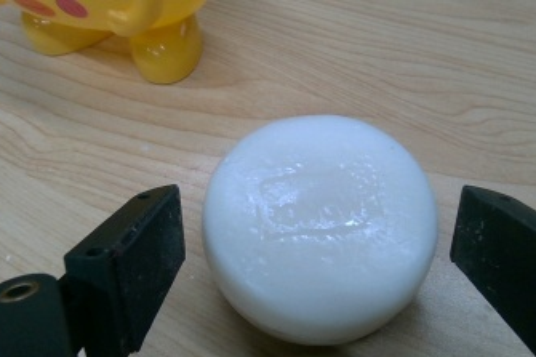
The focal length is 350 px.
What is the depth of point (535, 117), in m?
0.15
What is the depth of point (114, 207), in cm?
13.1
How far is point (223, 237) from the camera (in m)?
0.09
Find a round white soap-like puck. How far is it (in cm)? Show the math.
Pixel: (320, 224)
Endpoints: (204, 229), (436, 229)
Apparent size = 436 - 204 = 232 px
Physical size ≈ 6.0 cm
Depth = focal length · physical size / apparent size = 350 · 6.0 / 232 = 9.1 cm
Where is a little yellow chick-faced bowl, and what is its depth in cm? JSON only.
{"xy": [159, 42], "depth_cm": 14.9}
